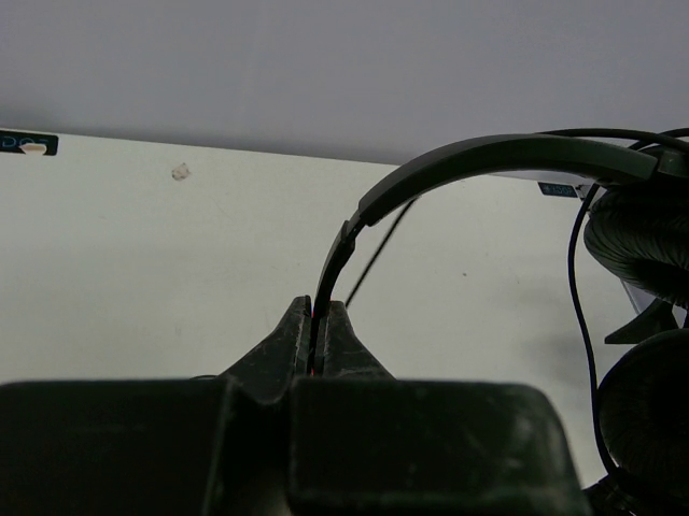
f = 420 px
### Judging from the image, how far is the surface at (x=253, y=148) from the headband near (x=474, y=161)?
60.9 centimeters

### Is the separation between the headband near (x=474, y=161) and the camera under 6 centimeters?
no

### Verify: the surface at (x=253, y=148) has smaller depth from the camera than the surface at (x=211, y=98).
no

### Between the surface at (x=211, y=98) and the surface at (x=508, y=192), what's the distance?
58.7 centimeters

### the depth at the surface at (x=199, y=102)?
57.2 centimeters

